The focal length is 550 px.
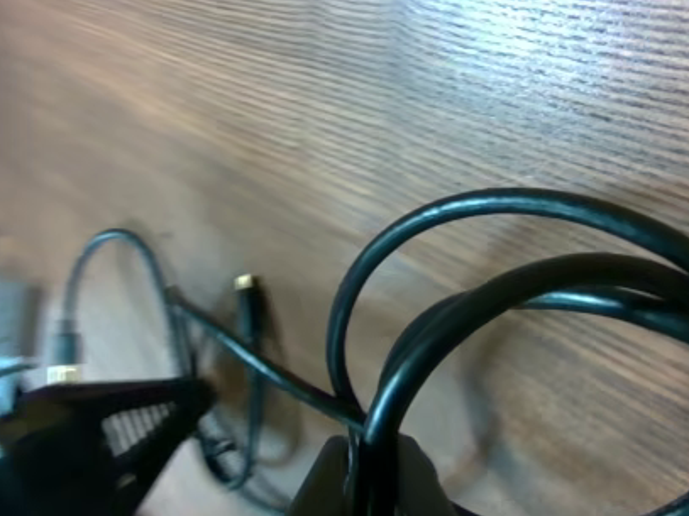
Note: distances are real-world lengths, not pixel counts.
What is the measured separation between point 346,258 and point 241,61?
0.288 feet

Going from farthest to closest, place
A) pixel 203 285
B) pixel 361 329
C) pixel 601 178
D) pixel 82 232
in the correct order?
pixel 82 232
pixel 203 285
pixel 361 329
pixel 601 178

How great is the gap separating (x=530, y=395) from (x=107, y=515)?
19.5cm

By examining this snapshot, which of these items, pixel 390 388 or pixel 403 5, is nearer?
pixel 390 388

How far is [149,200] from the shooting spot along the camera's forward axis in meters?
0.303

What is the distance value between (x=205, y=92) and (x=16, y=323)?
0.125m

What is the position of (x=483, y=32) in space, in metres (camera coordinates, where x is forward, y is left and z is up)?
(0.139, -0.036, 0.058)

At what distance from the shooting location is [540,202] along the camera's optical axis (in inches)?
5.04

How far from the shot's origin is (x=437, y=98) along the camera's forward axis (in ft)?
0.503

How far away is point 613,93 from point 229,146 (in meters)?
0.159

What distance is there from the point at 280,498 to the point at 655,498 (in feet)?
0.629

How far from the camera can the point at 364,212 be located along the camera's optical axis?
0.607 ft

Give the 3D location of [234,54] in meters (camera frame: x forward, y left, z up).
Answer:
(0.217, 0.043, 0.079)

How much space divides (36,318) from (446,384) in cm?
17.8

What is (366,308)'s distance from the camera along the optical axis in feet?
0.642

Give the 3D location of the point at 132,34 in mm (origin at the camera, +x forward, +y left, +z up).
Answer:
(273, 103, 109)

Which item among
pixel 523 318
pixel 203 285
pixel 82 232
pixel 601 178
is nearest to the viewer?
pixel 601 178

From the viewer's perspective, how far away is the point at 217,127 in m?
0.238

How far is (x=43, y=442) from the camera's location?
224 millimetres

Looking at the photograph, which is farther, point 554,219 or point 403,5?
point 403,5

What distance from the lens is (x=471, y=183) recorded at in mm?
152

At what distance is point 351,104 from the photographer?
0.178m

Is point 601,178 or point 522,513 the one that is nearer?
point 601,178
